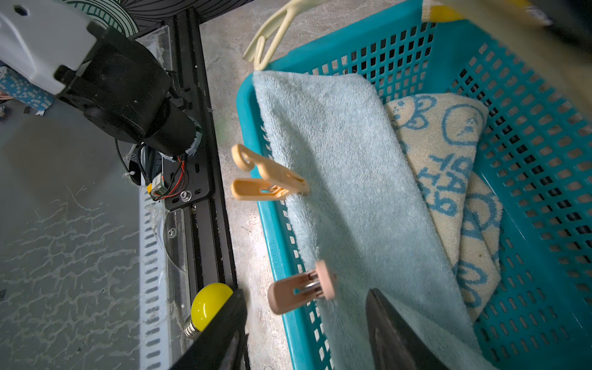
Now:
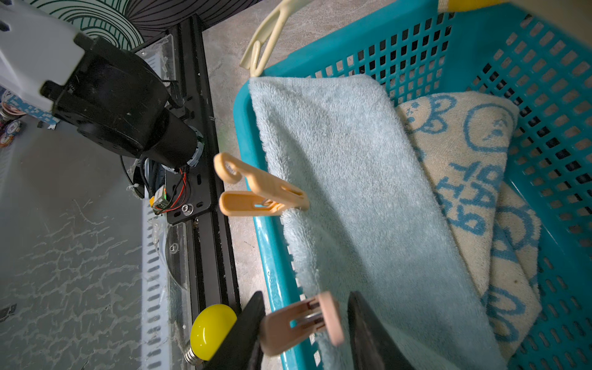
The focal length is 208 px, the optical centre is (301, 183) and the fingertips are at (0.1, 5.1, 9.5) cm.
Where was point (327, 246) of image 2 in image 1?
[325, 227]
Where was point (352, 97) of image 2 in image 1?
[346, 94]
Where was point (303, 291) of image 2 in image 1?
[305, 265]
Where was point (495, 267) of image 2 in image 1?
[464, 244]
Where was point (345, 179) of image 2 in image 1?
[340, 168]
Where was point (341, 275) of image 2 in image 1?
[338, 252]
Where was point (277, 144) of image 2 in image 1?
[281, 135]
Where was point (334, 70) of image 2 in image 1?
[329, 68]
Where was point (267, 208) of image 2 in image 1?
[272, 193]
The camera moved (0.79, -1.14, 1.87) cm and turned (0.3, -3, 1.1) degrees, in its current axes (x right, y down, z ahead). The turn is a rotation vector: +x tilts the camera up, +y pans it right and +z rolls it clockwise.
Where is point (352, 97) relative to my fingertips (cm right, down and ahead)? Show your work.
Same point in image 1: (346, 94)
Lens distortion: small
Without the rotation = (346, 94) rotated by (-0.3, 3, -1.1) degrees = (356, 93)
Disparity in x = 356 − 352 = 4 px, too small to triangulate
Depth ≈ 18.8 cm
Right of the camera ≈ 4.7 cm
Down from the camera ≈ -7.2 cm
Offset = (right, down, depth) − fingertips = (4.7, -7.2, 18.8) − (0.1, 5.1, 9.5) = (4.6, -12.3, 9.3) cm
Would the fingertips close on that exact spot? no
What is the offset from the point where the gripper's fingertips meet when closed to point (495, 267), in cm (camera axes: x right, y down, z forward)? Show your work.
Same point in image 1: (464, 244)
Lens distortion: small
Without the rotation = (464, 244) rotated by (-0.3, 3, -1.1) degrees = (484, 245)
Disparity in y = 245 − 267 = -22 px
Pixels from centre = 245 − 183 = 62 px
Depth = (focal length × move down − pixels from centre × move ahead) / disparity = (208 × (-1.14) − 62 × 1.87) / (-22) = (-237.12 − 115.94) / (-22) = -353.06 / (-22) = 16.0 cm
Right of the camera ≈ 15.0 cm
Down from the camera ≈ 6.1 cm
Offset = (right, down, depth) − fingertips = (15.0, 6.1, 16.0) − (0.1, 5.1, 9.5) = (14.9, 1.0, 6.5) cm
Would the fingertips close on that exact spot? no
